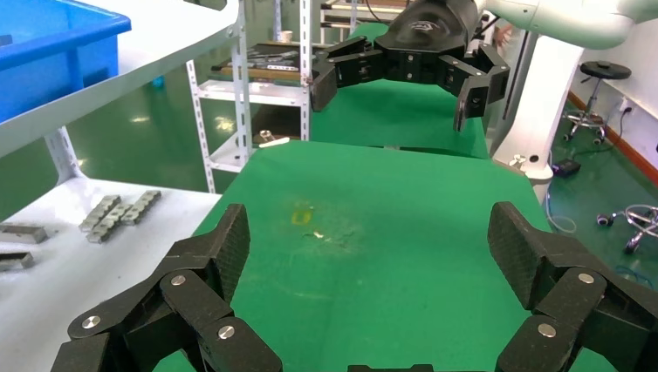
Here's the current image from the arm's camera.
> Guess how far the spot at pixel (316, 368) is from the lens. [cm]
42.0cm
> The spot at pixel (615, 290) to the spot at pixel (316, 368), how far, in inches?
14.8in
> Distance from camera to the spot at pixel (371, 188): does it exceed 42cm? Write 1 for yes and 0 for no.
1
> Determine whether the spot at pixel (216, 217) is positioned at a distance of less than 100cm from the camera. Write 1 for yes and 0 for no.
1
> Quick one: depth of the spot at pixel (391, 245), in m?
0.589m
